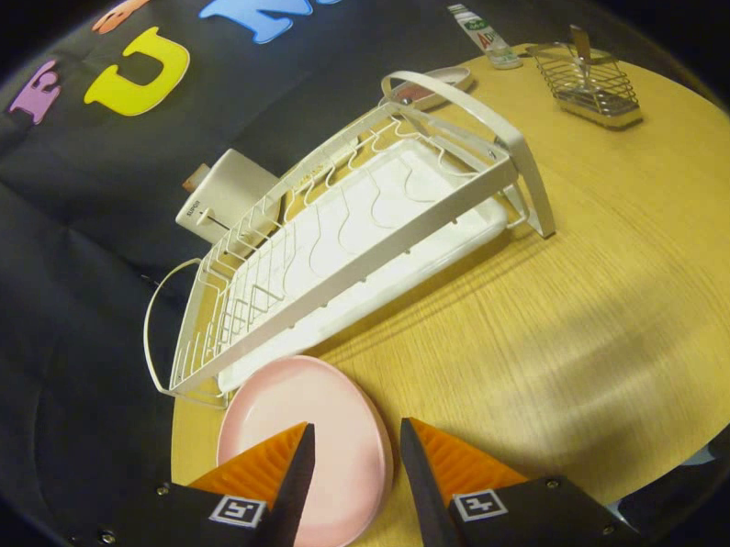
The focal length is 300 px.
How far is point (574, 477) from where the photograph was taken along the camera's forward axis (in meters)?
0.080

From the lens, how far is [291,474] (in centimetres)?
8.3

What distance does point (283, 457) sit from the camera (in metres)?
0.096

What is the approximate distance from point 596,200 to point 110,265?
118.8cm

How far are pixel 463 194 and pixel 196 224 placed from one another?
476mm

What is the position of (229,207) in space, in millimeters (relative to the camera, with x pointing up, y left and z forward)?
(134, 227, 465)

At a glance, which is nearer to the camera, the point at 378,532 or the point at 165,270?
the point at 378,532

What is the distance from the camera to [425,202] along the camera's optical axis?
0.994 ft

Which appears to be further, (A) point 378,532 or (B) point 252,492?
(A) point 378,532

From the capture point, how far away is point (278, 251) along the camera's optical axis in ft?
1.499

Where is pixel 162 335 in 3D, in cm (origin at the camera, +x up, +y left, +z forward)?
(-21.3, 66.8, 80.8)

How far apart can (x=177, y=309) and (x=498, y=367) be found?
107.2cm

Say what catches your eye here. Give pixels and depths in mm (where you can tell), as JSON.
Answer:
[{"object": "small shallow dish", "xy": [460, 78]}, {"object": "wooden table", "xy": [613, 314], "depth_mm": 120}, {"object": "white box", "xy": [223, 200], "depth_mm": 454}, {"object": "tube", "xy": [486, 34]}, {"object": "white dish rack", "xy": [347, 240], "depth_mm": 355}, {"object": "small wire basket", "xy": [590, 83]}]

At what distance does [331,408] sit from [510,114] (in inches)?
17.93

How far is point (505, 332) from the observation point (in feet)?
0.526

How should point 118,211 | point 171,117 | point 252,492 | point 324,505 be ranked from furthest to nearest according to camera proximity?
point 118,211, point 171,117, point 324,505, point 252,492

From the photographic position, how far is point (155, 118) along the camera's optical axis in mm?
574

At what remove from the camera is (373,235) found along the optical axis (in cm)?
32.6
